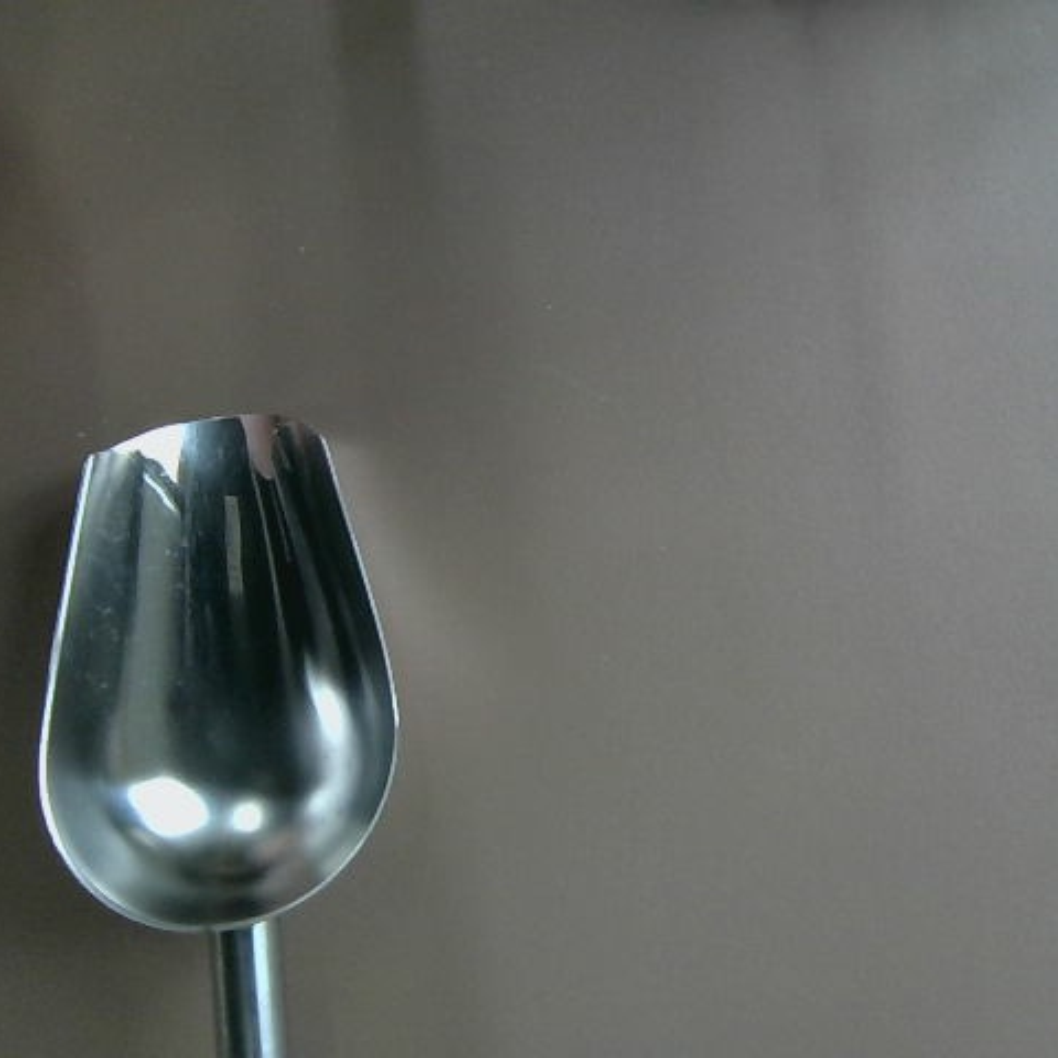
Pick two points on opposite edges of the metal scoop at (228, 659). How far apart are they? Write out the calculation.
Real span ≈ 14.9 cm
Opposite edges: (194, 928), (260, 414)
Span in the image = √((260 - 194)² + (928 - 414)²) = 518 px
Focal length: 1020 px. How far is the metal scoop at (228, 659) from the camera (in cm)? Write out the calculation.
Depth = focal length · real span / span in the image = 1020 · 14.9 / 518 = 29.3 cm
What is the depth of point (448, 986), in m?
0.326
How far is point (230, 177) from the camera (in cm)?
32.4
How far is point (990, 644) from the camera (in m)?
0.341
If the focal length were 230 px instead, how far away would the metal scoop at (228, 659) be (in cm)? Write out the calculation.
Depth = focal length · real span / span in the image = 230 · 14.9 / 518 = 6.6 cm
